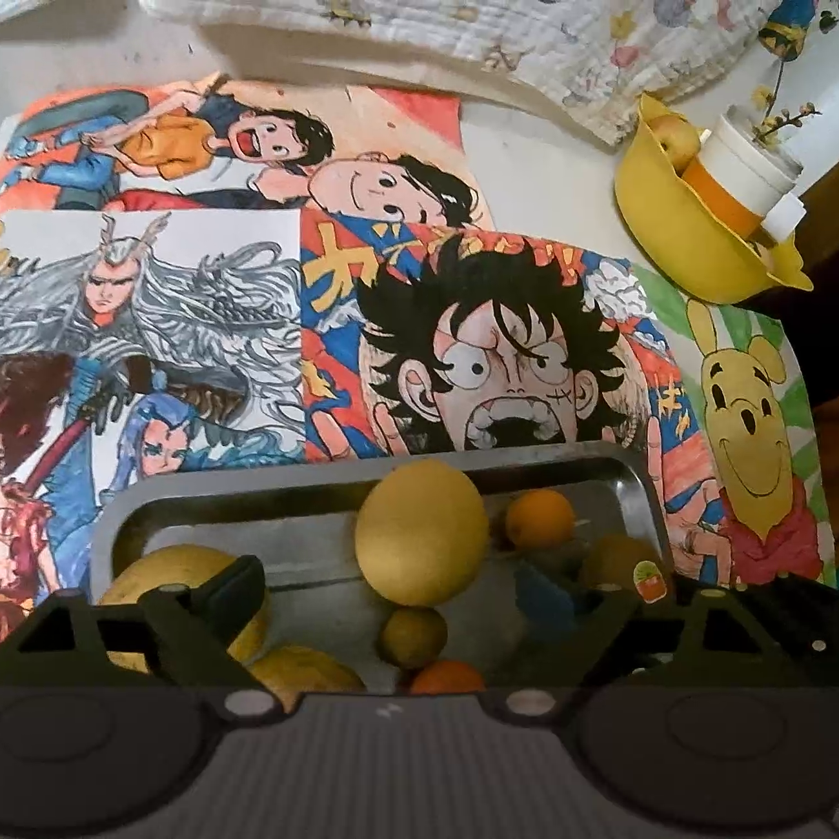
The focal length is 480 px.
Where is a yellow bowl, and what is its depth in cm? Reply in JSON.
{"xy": [684, 240], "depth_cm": 30.0}
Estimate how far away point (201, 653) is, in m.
0.072
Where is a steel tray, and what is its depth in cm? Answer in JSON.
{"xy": [293, 517], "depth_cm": 21.5}
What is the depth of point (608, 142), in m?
0.364
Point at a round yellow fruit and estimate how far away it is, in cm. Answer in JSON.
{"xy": [423, 525], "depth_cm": 18.5}
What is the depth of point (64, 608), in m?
0.078
